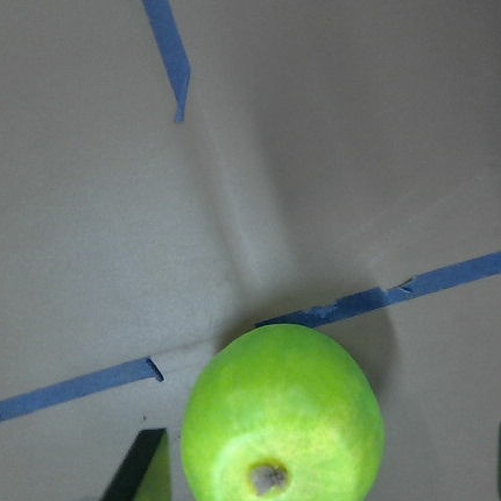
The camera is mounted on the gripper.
the apple left/right from fingers = left 1.4 cm
remaining end effector advance to the apple = 2.7 cm
